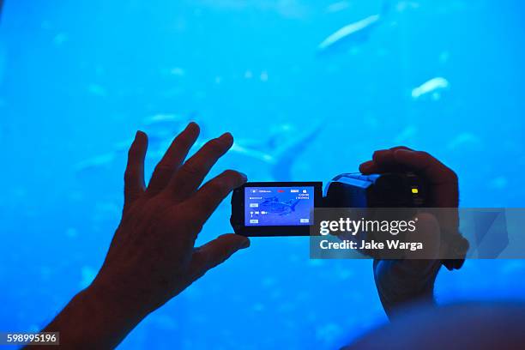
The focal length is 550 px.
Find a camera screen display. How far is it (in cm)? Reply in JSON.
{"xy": [278, 206], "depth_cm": 50.9}
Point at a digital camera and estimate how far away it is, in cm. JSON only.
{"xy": [310, 196], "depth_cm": 51.0}
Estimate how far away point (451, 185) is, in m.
0.422
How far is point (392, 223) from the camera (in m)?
0.415
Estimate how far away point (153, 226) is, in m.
0.346
